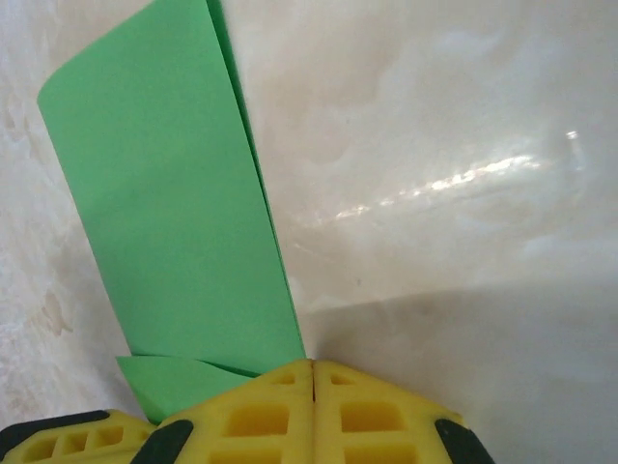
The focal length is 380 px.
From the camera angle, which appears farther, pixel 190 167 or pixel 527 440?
pixel 190 167

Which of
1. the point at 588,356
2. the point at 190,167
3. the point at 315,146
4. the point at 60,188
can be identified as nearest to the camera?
the point at 588,356

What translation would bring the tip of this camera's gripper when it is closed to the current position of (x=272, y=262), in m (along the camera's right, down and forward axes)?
(-0.010, -0.029, 0.001)

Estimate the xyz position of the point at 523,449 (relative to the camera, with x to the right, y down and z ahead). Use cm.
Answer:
(3.9, 3.8, 6.8)

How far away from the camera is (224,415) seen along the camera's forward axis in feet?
0.219

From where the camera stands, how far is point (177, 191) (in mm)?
110

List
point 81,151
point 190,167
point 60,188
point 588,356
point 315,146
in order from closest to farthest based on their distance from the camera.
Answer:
1. point 588,356
2. point 315,146
3. point 190,167
4. point 81,151
5. point 60,188

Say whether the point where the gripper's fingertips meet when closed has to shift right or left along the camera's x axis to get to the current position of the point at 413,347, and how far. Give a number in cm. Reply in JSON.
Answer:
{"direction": "right", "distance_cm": 2.0}

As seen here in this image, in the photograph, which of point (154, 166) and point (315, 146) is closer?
point (315, 146)

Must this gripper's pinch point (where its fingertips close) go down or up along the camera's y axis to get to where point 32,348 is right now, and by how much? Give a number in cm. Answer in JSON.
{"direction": "down", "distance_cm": 5.0}

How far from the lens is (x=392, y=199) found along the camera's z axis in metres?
0.070

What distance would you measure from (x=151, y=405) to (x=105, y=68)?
13.5 cm

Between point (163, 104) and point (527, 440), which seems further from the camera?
point (163, 104)

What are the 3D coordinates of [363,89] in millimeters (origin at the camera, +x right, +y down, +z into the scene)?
(10, -26, 68)

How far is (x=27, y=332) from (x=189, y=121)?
0.272 metres

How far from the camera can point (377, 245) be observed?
75 millimetres

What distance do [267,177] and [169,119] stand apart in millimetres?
38

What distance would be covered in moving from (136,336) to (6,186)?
13.5 centimetres

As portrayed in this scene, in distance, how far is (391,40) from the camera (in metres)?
0.062

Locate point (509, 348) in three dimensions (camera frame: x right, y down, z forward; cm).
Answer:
(3.4, 1.9, 6.4)

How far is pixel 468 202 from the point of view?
6.2cm

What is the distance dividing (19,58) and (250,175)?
0.137 meters

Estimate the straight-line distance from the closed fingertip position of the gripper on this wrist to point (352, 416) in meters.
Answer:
0.023

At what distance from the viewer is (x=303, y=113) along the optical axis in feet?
0.252

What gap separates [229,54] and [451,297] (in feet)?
0.229

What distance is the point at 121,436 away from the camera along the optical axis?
0.158 m

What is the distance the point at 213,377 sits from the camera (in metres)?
0.125
